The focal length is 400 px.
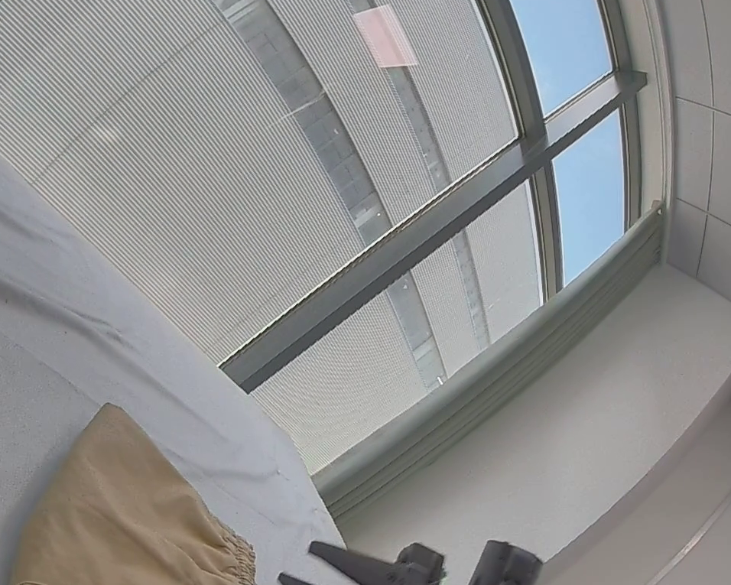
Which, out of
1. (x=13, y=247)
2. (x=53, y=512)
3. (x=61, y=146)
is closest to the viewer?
(x=53, y=512)

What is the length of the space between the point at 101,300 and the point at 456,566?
1.899 m

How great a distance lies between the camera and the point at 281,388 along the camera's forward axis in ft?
4.914

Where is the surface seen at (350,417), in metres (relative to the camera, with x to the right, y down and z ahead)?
(-0.051, 0.554, 1.768)

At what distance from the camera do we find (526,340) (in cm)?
201.5

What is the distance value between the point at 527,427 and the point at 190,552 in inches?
82.74

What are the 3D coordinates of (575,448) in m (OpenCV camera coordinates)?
(1.106, 0.701, 1.920)

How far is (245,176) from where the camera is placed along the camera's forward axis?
1.226 m

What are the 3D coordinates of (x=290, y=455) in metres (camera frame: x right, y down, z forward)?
(-0.241, 0.564, 1.301)

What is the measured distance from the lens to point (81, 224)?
0.962 m

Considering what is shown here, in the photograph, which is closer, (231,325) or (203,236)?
(203,236)

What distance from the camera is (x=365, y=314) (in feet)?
5.192

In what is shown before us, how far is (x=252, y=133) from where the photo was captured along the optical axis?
119.6cm

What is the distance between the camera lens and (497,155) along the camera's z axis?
1.783 metres

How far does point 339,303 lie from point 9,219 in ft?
3.623

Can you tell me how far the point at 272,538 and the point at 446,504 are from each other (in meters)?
1.533

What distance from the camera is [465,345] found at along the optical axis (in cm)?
201.3

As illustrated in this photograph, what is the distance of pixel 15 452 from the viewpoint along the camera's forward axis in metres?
0.210

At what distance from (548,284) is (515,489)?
43.02 inches

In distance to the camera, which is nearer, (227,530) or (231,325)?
(227,530)

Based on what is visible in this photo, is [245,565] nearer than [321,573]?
Yes

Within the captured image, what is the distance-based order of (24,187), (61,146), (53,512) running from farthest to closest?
(61,146)
(24,187)
(53,512)

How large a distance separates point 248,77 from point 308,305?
79.4 cm
